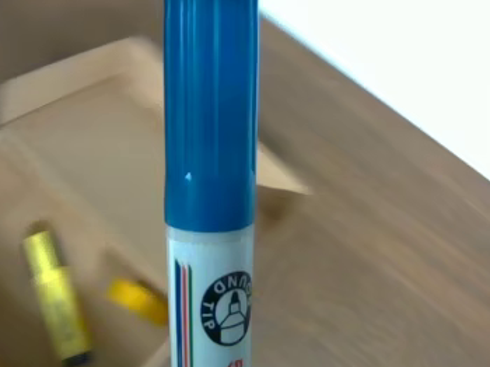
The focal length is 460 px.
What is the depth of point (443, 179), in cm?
46.0
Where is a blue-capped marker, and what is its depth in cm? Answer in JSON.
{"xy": [210, 21], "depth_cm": 6.4}
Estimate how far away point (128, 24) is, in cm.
44.8
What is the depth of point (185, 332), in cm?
7.6
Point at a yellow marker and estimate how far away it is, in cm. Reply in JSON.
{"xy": [58, 301], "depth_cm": 38.6}
